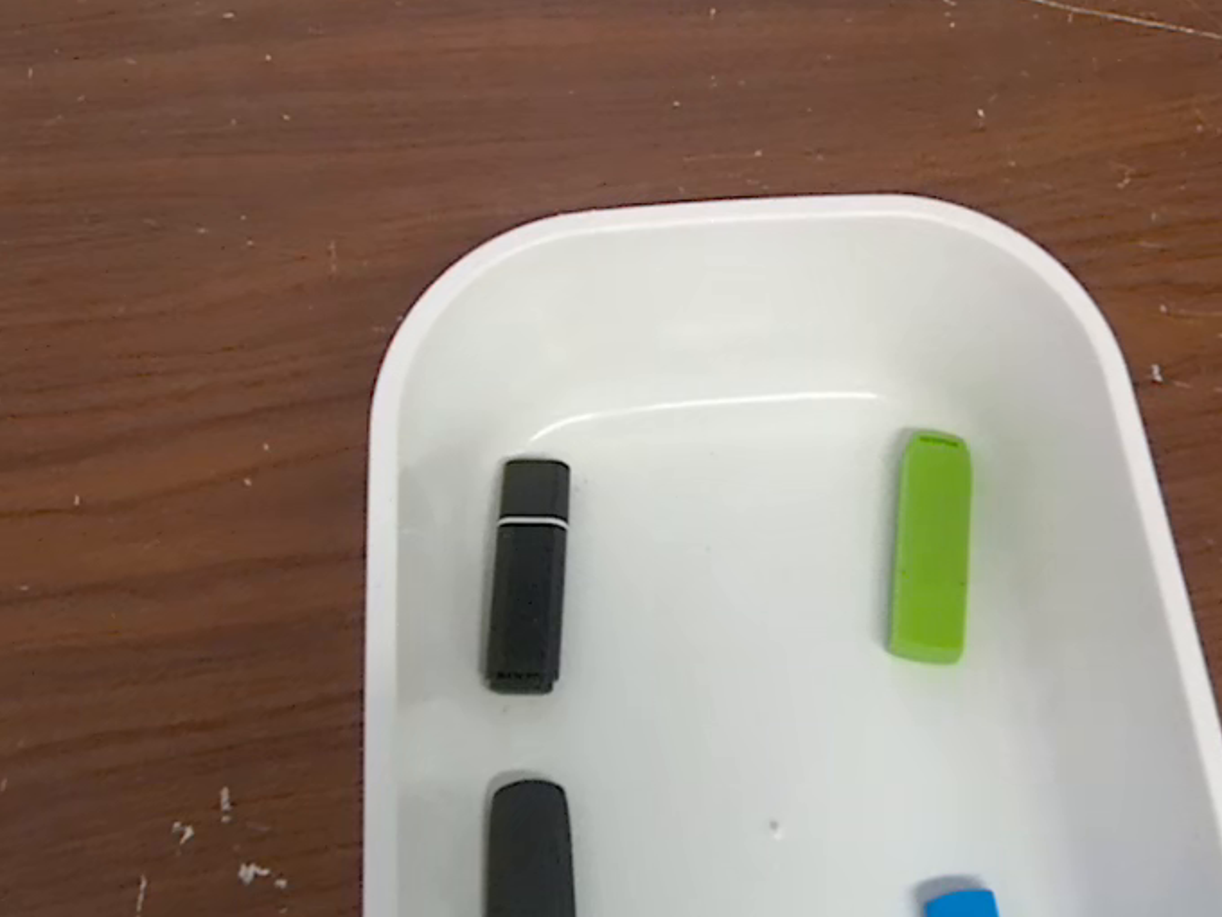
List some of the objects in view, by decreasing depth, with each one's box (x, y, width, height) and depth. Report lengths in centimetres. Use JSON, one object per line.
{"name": "green usb stick", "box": [888, 432, 84, 233], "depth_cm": 31.2}
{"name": "black usb stick", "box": [483, 458, 87, 236], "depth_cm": 29.5}

